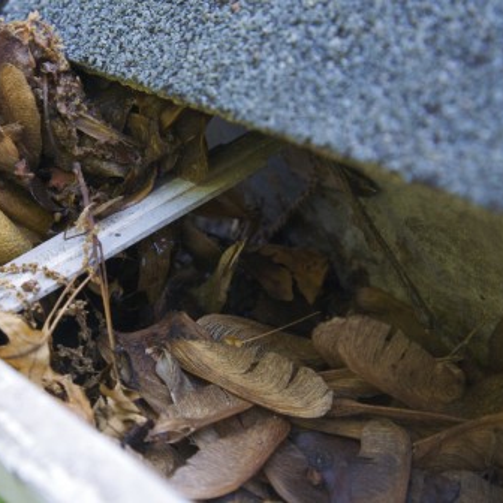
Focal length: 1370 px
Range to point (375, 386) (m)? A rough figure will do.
0.41
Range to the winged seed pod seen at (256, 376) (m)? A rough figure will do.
0.40
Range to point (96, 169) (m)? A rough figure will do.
0.42
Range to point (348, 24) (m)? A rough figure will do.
0.34
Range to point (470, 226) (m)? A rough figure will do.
0.42
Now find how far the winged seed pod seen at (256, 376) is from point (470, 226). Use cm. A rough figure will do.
8
